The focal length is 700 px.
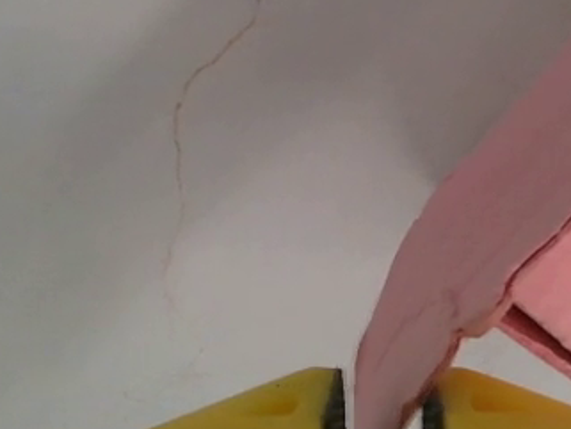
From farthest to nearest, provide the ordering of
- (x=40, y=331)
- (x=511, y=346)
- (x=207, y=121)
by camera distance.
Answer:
1. (x=40, y=331)
2. (x=207, y=121)
3. (x=511, y=346)

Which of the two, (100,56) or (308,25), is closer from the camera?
(308,25)

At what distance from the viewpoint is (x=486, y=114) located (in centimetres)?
20.2

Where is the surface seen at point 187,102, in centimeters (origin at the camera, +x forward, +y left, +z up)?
(23.1, 3.1, 3.7)

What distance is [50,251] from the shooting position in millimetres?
251

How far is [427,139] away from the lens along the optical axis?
20.9cm

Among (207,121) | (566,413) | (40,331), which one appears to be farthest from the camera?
(40,331)

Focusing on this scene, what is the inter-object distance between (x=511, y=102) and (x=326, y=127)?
0.188ft

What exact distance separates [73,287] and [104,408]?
0.04 m

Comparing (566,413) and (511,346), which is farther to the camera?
(511,346)

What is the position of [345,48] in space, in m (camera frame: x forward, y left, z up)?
(0.213, -0.019, 0.051)

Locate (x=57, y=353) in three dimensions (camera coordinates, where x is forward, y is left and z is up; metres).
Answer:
(0.253, 0.076, -0.046)

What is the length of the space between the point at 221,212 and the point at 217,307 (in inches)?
1.20

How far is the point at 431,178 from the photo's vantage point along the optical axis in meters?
0.21

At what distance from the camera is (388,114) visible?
0.21 m

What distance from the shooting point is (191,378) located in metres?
0.24

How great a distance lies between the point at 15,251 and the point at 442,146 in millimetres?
150

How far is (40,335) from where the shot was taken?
25.4 cm

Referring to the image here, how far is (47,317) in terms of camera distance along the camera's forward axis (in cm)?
25.3

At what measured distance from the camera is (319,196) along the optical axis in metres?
0.22

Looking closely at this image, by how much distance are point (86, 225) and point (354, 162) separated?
0.09 meters

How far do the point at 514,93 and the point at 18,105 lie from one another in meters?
0.17
